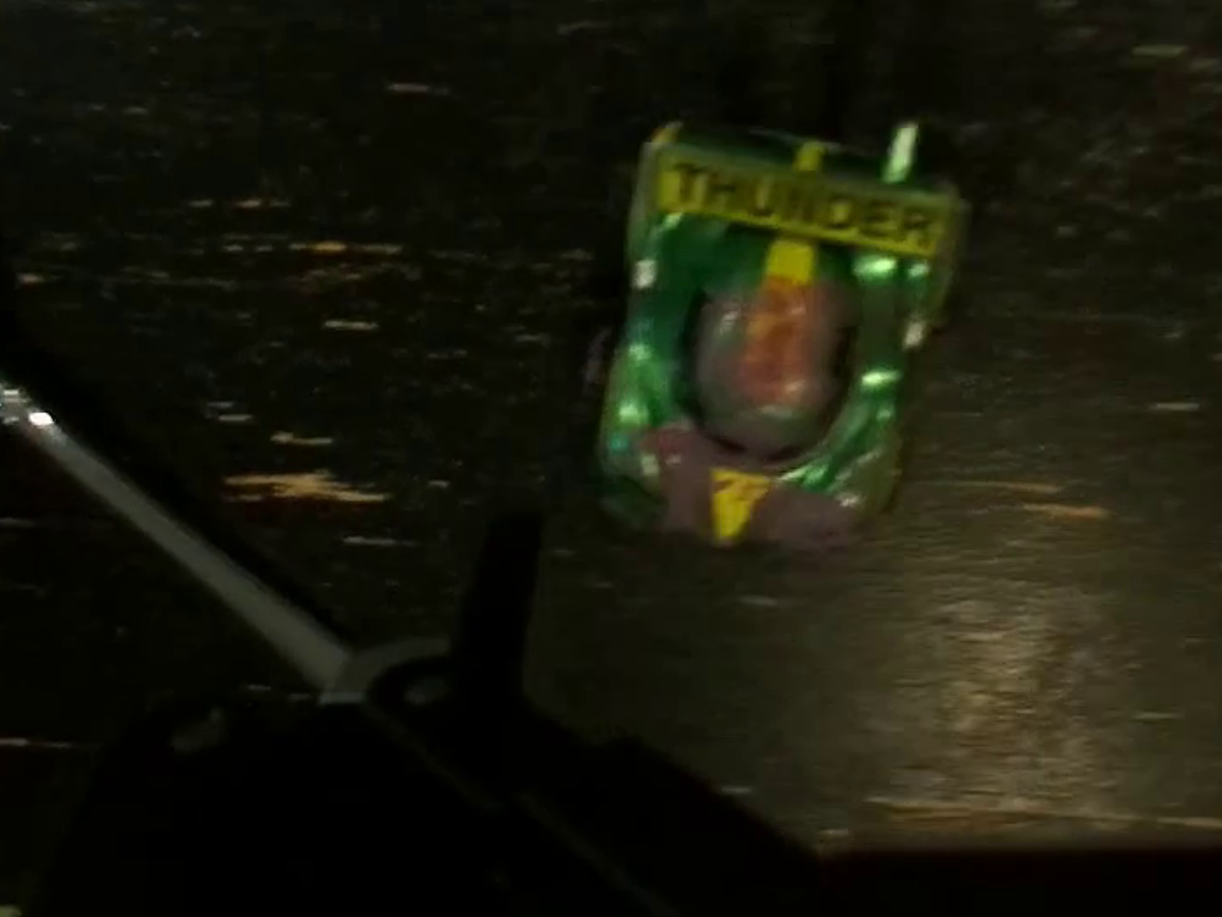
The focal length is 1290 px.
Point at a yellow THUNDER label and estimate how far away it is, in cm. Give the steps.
Position in the image: (803, 204)
Edge pixels: (656, 181), (946, 228)
Size in the image = sqrt((946 - 656)**2 + (228 - 181)**2) = 294 px
Real size ~ 4.7 cm
Distance from the camera = focal length * real size / size in the image = 1290 * 4.7 / 294 = 20.6 cm
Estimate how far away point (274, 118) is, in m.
0.251
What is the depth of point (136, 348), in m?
0.264
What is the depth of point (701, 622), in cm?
26.9
